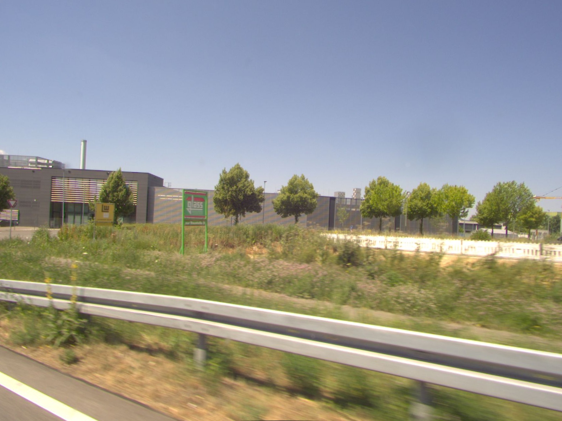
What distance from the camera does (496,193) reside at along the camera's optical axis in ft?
212

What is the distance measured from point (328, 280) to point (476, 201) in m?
57.4

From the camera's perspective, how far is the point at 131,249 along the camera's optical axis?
1663cm

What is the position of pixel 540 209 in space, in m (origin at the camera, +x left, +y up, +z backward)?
(-55.24, 0.25, -73.92)

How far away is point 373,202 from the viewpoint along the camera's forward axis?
5670 centimetres

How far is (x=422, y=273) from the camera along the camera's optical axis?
35.7 feet

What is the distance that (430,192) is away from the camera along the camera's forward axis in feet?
212

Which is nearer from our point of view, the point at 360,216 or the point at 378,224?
the point at 378,224

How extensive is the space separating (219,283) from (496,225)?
77.0m

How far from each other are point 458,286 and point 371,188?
5540cm

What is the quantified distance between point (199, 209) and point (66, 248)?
8.26 meters

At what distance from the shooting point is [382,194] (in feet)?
185

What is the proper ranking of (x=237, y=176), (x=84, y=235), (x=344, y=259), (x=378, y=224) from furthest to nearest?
1. (x=378, y=224)
2. (x=237, y=176)
3. (x=84, y=235)
4. (x=344, y=259)

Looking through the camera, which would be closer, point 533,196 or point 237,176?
point 237,176

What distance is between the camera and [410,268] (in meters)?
11.4

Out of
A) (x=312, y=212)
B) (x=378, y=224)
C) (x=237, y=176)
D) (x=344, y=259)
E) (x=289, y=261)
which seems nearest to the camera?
(x=344, y=259)

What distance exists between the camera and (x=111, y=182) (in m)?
48.8

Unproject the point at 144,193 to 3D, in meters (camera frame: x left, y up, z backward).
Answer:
(27.40, 3.34, -69.30)

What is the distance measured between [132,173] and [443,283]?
68.8 metres

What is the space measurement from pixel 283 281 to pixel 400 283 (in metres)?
3.92

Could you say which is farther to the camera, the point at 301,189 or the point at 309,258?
the point at 301,189

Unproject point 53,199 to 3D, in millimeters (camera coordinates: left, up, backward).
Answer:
(45613, 2053, -68795)

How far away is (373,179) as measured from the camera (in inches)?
2506
